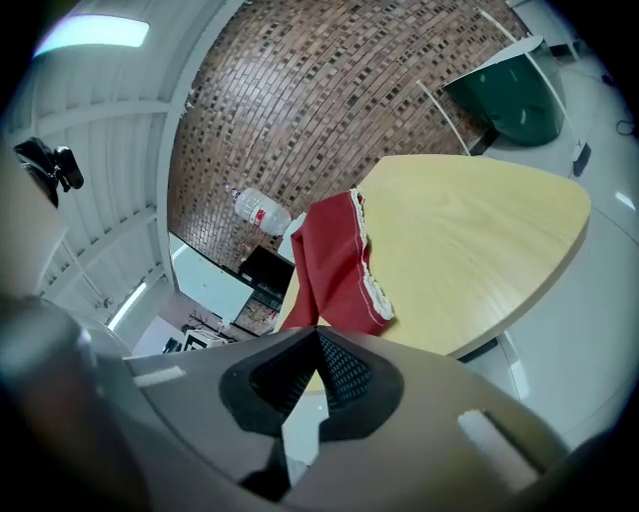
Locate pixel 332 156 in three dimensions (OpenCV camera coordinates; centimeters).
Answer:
(11.5, -75.1, 104.1)

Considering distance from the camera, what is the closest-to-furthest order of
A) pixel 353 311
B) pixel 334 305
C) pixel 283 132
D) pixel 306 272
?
pixel 353 311 → pixel 334 305 → pixel 306 272 → pixel 283 132

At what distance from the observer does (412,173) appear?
0.859 ft

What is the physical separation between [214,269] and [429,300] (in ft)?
4.44

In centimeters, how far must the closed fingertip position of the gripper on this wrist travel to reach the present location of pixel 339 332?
2.4

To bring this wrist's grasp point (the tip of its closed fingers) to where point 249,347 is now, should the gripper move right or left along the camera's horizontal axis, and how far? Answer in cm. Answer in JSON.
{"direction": "left", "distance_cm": 3.1}

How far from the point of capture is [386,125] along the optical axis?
0.84m

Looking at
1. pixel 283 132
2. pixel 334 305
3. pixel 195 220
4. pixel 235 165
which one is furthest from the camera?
pixel 195 220

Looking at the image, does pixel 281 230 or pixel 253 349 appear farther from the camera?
pixel 281 230

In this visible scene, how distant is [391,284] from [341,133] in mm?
1198

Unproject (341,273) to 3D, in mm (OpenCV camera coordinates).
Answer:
(38, 30, 235)

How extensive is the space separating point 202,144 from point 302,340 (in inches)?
71.16

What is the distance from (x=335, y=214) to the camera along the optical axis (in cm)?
34.1

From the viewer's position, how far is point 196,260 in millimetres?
1070

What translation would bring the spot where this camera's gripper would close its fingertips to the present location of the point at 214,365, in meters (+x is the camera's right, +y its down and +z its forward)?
(-0.041, -0.001, -0.054)

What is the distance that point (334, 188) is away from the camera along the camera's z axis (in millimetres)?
1192

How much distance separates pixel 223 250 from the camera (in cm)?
180.4

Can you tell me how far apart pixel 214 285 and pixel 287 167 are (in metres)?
1.25

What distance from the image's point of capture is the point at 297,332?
0.10m

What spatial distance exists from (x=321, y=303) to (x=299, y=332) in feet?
0.45

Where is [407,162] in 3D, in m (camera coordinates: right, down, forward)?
(0.219, -0.224, 0.305)

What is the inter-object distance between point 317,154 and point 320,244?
3.510 ft

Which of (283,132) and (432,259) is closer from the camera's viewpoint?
(432,259)

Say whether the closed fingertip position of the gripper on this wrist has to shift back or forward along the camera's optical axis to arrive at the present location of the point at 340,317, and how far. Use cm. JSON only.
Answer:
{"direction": "forward", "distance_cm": 8.3}

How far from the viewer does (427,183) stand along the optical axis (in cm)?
20.5

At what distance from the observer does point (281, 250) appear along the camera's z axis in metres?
1.19
